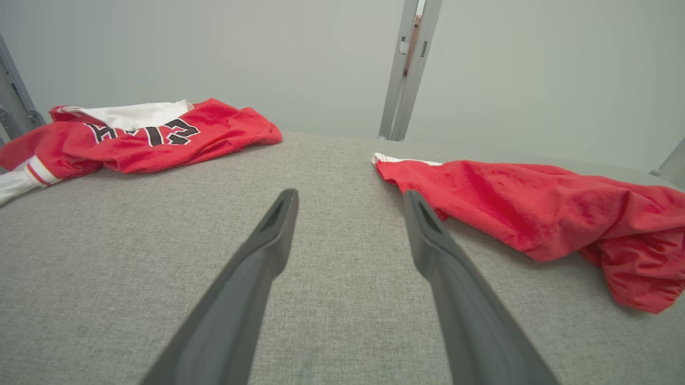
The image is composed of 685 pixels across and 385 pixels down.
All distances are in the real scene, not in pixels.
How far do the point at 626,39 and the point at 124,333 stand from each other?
3.533 ft

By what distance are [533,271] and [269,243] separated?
10.00 inches

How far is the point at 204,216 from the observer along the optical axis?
0.793 ft

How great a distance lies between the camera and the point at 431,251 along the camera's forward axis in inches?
2.99

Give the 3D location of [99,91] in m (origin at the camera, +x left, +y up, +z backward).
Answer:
(0.641, 0.246, -0.666)

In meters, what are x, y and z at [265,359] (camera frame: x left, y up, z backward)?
(0.047, -0.108, -0.157)

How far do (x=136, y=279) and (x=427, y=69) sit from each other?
2.277 ft

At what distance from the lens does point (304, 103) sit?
0.705 metres

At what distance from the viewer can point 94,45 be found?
1.987ft

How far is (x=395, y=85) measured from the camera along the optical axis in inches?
26.79

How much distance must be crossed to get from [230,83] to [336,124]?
29.8 centimetres

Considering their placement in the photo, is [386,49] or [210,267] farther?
[386,49]

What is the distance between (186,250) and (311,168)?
16.5cm

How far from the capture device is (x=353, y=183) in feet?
1.011

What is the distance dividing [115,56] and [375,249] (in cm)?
80.0

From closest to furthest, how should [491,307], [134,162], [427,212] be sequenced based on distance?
[491,307], [427,212], [134,162]

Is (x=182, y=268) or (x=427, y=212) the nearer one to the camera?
(x=427, y=212)

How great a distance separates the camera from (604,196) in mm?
192

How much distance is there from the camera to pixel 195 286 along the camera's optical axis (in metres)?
0.188

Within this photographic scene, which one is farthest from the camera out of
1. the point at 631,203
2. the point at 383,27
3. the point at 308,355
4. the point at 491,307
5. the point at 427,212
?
the point at 383,27

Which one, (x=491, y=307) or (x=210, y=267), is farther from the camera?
(x=210, y=267)

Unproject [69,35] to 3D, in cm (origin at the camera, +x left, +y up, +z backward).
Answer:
(65.7, 36.2, -58.8)

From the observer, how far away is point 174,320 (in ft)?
0.554
